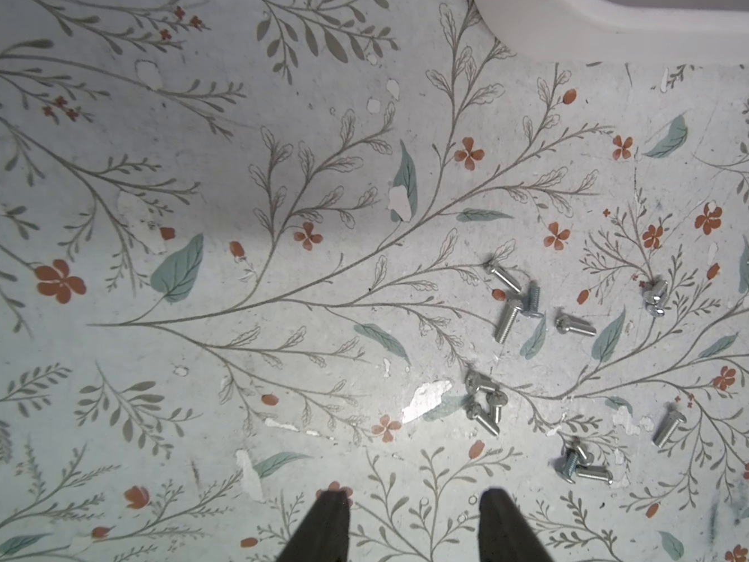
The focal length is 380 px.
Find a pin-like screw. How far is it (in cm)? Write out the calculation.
Location: (496, 272)
Edges: (486, 263), (521, 291)
Apparent size = √((521 - 486)² + (291 - 263)²) = 45 px
True size ≈ 2.4 cm
Depth = focal length · true size / apparent size = 380 · 2.4 / 45 = 20.3 cm
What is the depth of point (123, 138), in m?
0.160
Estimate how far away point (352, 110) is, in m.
0.172
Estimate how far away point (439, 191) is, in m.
0.185
